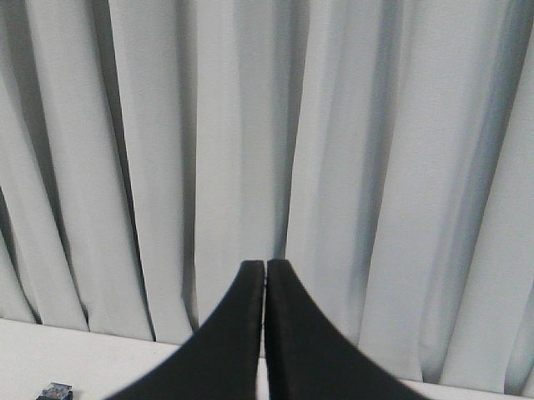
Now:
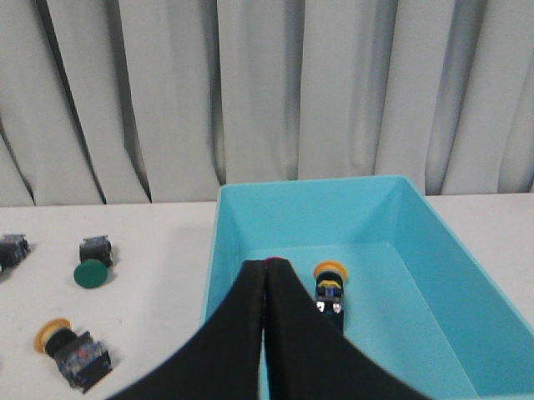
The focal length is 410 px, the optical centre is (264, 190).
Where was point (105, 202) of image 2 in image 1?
[154, 340]
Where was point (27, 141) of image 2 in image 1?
[91, 274]
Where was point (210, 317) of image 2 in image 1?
on the gripper
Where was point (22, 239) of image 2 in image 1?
[67, 389]
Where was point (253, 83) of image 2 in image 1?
[319, 257]
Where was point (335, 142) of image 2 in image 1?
[404, 325]
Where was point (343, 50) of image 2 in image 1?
[421, 242]
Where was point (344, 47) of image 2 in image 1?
[422, 240]
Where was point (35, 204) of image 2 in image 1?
[89, 330]
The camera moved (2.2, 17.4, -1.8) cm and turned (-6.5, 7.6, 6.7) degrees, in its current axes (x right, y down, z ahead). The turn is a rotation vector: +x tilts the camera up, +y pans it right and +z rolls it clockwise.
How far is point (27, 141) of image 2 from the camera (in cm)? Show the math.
Match in image 1: (91, 274)
Lens distortion: small
Corrected for the turn = (91, 274) rotated by (6.5, -7.6, -6.7) degrees = (36, 254)
Parallax in y = 254 - 141 = 113 px
Pixels from centre = 254 - 190 = 64 px
Depth = (focal length * move down - pixels from centre * move ahead) / parallax = (410 * 17.4 - 64 * (-1.8)) / 113 = (7134 - (-115.2)) / 113 = 7249.2 / 113 = 64.2 cm
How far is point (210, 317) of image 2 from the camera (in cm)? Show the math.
Match in image 1: it moves with the camera, so can't triangulate
Estimated depth: about 8.2 cm
